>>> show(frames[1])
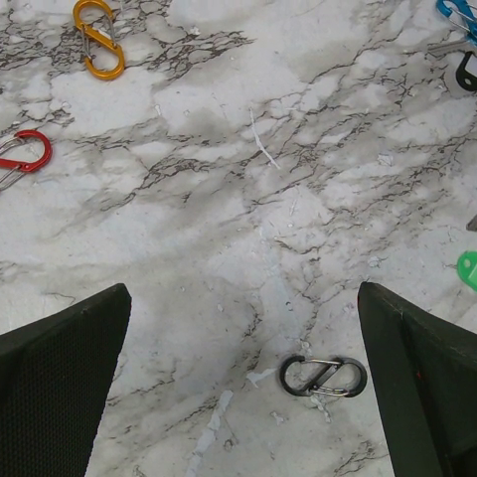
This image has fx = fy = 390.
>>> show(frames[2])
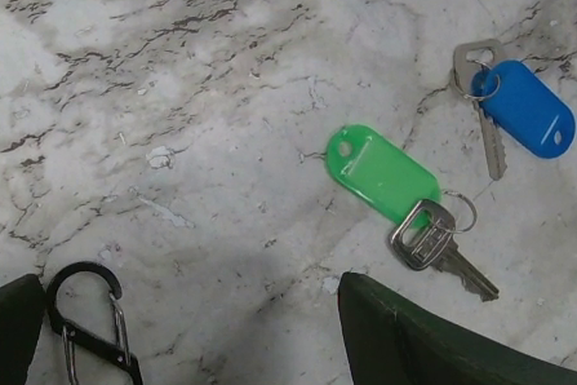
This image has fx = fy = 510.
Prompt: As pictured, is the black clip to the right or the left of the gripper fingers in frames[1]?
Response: Right.

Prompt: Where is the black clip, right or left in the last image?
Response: Left.

